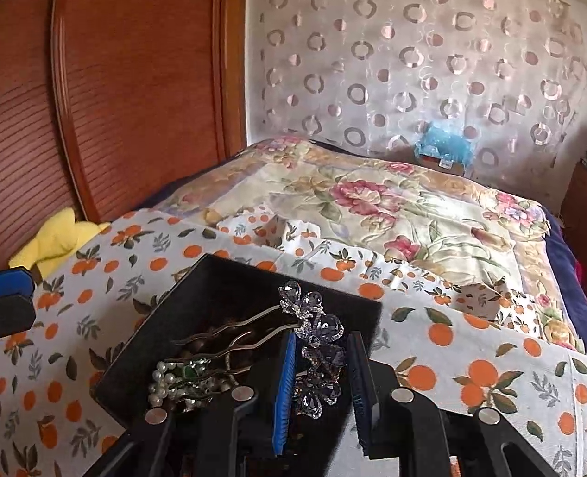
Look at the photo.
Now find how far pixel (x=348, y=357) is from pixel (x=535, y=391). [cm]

18.5 centimeters

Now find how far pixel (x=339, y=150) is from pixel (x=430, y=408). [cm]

142.3 centimeters

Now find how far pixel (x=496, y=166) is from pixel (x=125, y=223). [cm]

198.3 centimeters

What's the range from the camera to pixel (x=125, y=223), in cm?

35.1 centimeters

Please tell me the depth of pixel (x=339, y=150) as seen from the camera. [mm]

1384 millimeters

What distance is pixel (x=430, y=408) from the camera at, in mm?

62 millimeters

